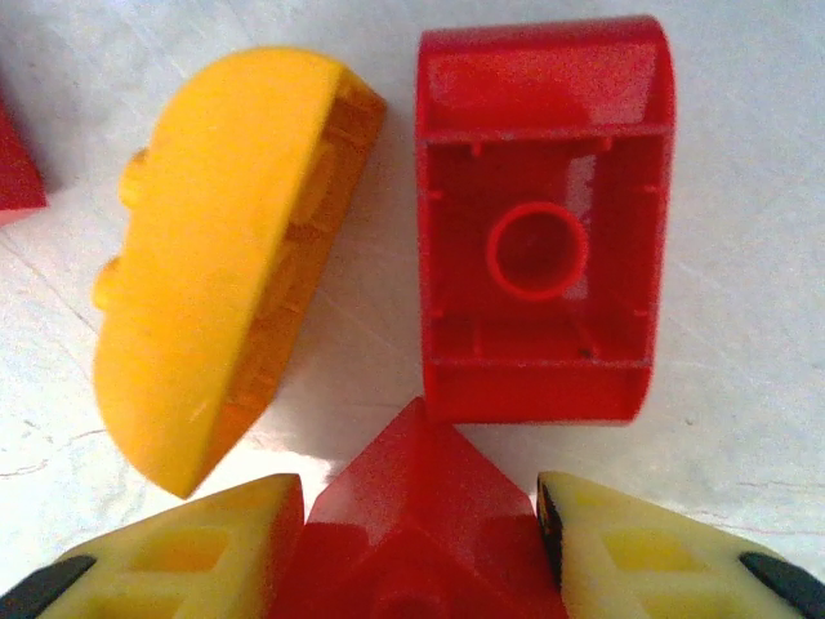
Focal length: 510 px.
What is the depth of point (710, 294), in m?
0.086
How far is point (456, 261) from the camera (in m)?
0.072
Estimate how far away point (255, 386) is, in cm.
8.1
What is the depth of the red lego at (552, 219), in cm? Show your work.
Real size ≈ 3.1 cm
Opposite edges: (419, 219), (664, 219)
Size in the image = 664 - 419 = 245 px
Distance from the camera = focal length · real size / size in the image = 510 · 3.1 / 245 = 6.5 cm
